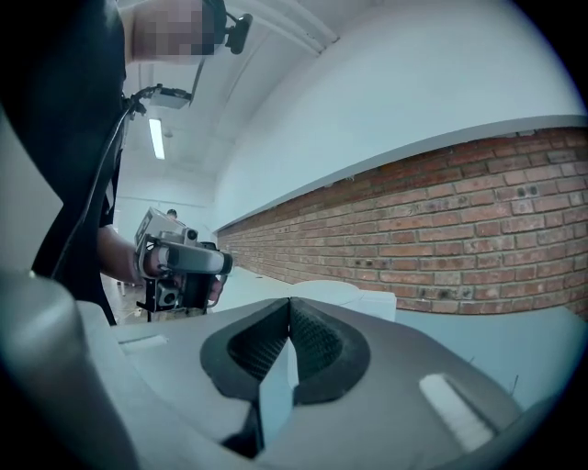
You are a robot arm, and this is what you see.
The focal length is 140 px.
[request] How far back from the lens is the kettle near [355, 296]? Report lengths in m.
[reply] 0.20
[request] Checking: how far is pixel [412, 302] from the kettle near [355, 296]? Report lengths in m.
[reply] 0.51
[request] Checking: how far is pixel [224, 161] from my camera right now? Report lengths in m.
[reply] 2.91
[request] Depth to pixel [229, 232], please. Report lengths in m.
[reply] 2.50
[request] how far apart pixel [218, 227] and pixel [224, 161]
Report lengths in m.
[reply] 1.61
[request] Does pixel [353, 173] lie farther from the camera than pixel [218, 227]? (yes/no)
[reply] no
